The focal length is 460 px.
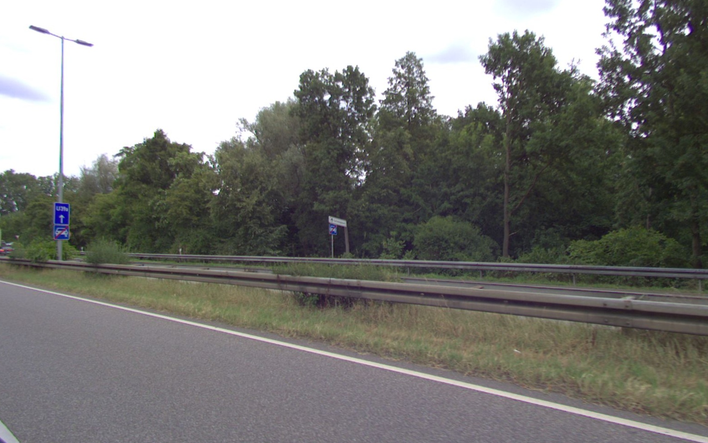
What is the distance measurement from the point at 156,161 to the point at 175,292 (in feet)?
154

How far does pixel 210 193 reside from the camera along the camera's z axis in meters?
38.9

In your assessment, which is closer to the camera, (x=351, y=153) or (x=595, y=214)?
(x=351, y=153)

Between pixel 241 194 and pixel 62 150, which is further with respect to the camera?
pixel 241 194

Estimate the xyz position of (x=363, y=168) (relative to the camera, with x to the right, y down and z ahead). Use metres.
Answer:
(0.99, -4.90, 43.97)

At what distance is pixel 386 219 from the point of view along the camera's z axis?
36748mm

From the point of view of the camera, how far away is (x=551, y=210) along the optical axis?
116 feet

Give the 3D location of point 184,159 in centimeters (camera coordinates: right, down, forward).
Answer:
(-1771, -631, 4895)

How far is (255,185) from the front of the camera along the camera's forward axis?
38.1 meters

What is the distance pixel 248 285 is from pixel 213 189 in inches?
1226

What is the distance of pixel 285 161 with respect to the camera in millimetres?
41443

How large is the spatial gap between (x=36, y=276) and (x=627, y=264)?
24.6 meters

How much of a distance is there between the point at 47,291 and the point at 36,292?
0.26 metres

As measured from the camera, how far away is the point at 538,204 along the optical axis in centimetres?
3278

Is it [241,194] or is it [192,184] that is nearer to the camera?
[241,194]

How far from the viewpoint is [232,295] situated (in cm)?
983

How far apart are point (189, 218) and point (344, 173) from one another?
1849 cm

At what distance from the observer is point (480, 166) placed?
35234 millimetres

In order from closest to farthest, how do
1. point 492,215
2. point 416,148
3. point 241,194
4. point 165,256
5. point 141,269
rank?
1. point 141,269
2. point 492,215
3. point 241,194
4. point 165,256
5. point 416,148

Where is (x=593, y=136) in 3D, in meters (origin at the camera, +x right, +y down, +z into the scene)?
(13.11, -4.50, 24.66)

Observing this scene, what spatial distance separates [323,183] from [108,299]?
25.3 m

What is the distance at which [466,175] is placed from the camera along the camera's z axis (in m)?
35.1

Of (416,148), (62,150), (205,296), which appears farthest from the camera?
(416,148)
